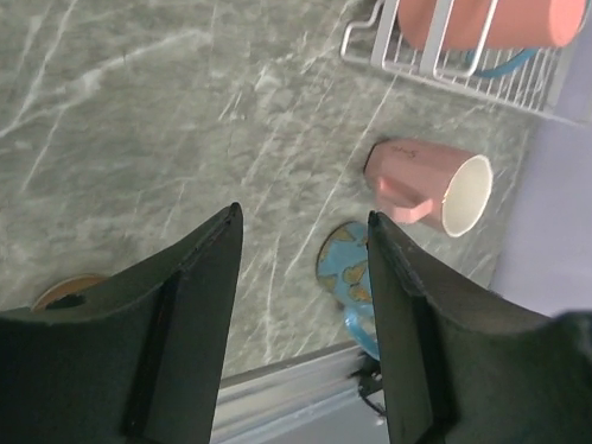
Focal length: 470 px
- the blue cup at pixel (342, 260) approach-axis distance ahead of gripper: 14.1 cm.
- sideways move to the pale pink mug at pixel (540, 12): Right by 15.6 cm.
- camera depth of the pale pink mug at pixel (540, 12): 32.5 cm.
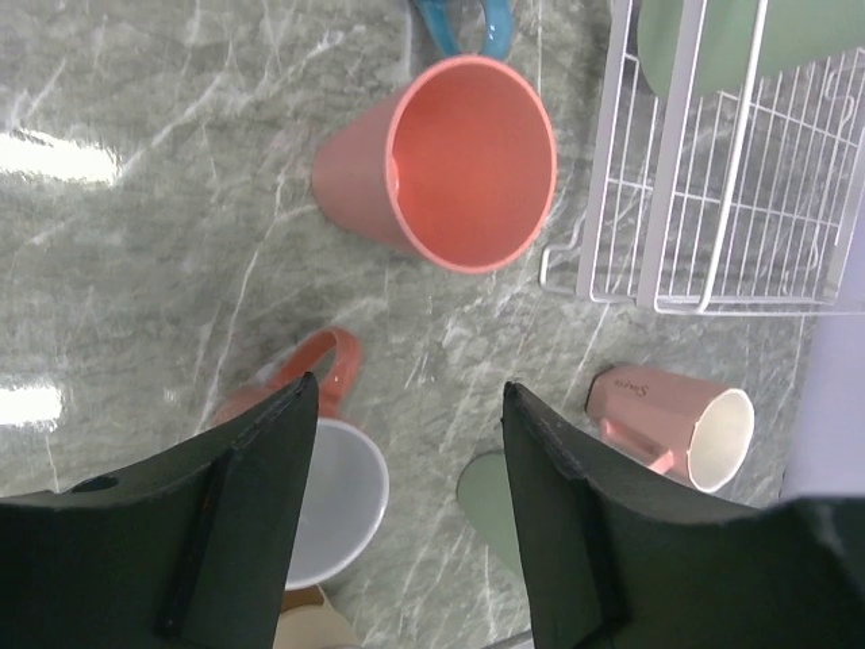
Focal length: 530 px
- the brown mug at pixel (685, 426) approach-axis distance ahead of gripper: 10.8 cm.
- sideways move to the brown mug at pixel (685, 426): Right by 18.9 cm.
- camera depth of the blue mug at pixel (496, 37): 25.8 cm.
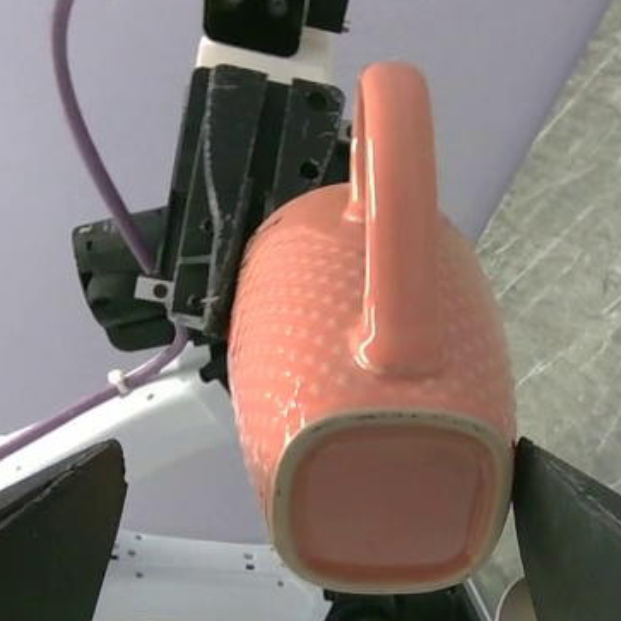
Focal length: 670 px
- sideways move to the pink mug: Right by 1.2 cm.
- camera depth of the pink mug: 12.0 cm.
